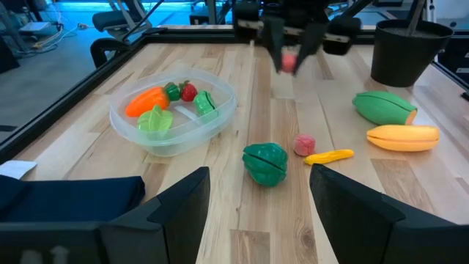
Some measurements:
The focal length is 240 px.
In the eye-in-hand camera, the up/down gap between the gripper's aim and the dark blue cloth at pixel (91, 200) is 95 millimetres down.
The side of the gripper that the dark blue cloth is on is the left.
In this image, the small strawberry sits on the gripper's left.
From where the picture was taken, the small strawberry is about 408 millimetres away.
The dark blue cloth sits 248 millimetres from the camera.
